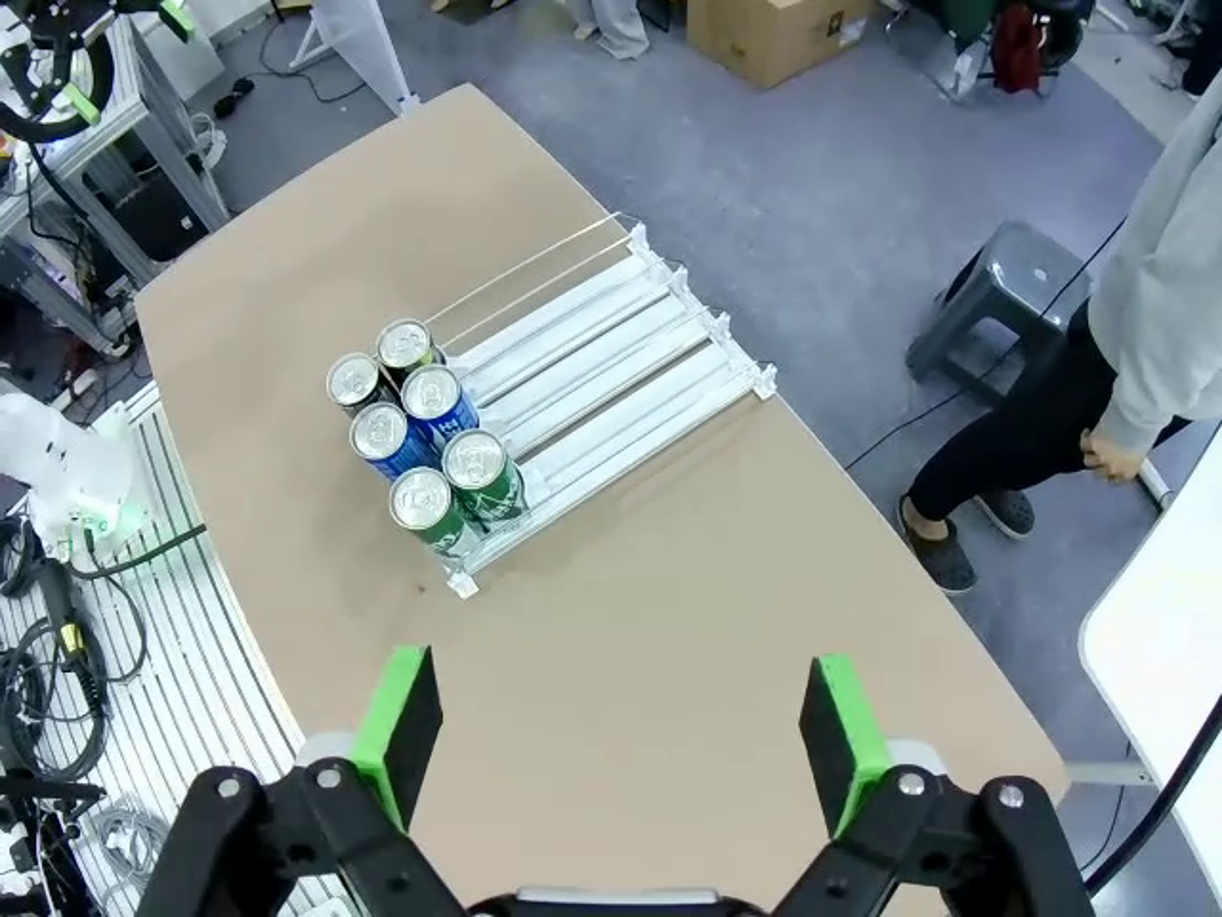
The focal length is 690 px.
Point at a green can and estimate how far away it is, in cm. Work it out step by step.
Position in the image: (478, 463)
Edge pixels: (458, 493), (510, 461)
Apparent size = √((510 - 458)² + (493 - 461)²) = 61 px
Physical size ≈ 4.9 cm
Distance from the camera = focal length × physical size / apparent size = 690 × 4.9 / 61 = 55.4 cm
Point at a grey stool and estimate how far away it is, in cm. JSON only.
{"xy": [1007, 285], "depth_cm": 127.5}
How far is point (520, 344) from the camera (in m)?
0.73
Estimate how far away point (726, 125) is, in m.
1.96
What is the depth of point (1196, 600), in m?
0.59
